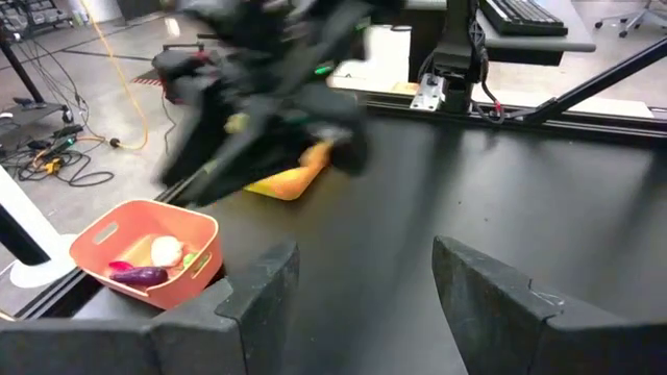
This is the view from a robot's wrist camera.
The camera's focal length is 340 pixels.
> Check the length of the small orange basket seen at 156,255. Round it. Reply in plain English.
Maybe 16 cm.
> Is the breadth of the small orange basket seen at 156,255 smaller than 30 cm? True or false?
true
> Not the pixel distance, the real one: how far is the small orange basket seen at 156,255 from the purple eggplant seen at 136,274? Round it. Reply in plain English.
Close to 4 cm.
